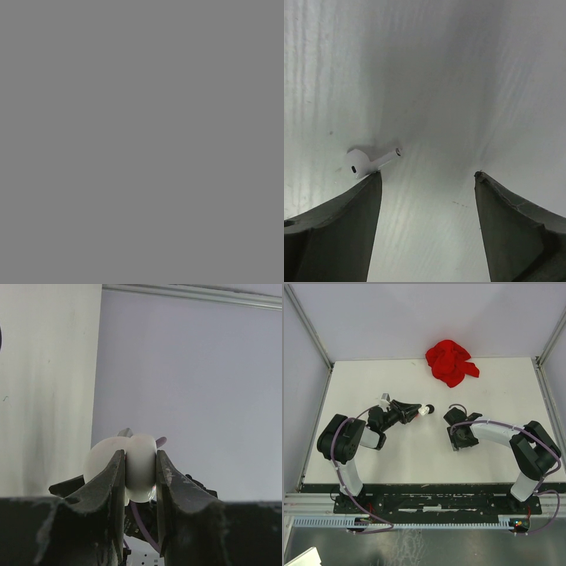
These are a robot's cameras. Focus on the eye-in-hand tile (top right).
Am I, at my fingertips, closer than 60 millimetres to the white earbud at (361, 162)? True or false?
true
